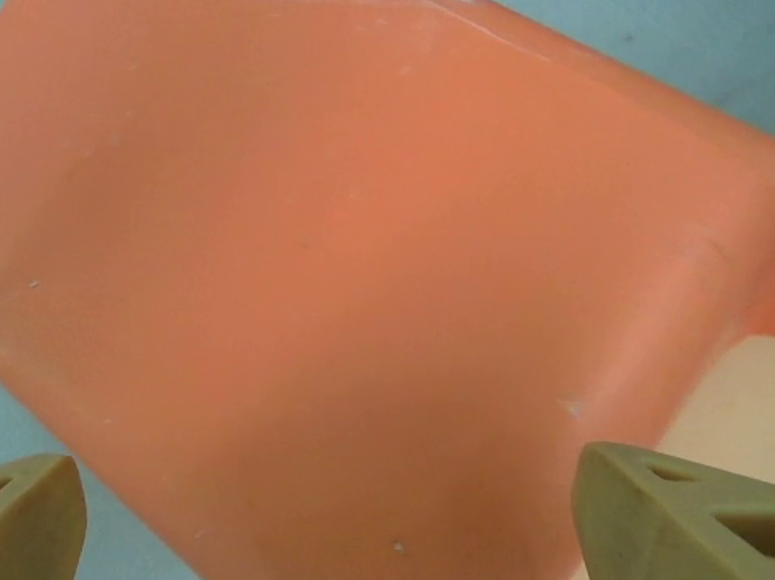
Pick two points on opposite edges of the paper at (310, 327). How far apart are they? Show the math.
Physical size ≈ 14.6 cm
Edge pixels: (169, 544), (517, 14)
Size in the image = √((517 - 169)² + (544 - 14)²) = 634 px
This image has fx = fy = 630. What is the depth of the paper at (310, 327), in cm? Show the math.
Distance from the camera = focal length · physical size / size in the image = 630 · 14.6 / 634 = 14.5 cm
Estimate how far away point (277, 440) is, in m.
0.14
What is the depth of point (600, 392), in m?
0.12
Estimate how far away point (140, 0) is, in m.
0.17
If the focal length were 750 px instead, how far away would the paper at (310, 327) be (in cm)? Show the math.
Distance from the camera = focal length · physical size / size in the image = 750 · 14.6 / 634 = 17.3 cm
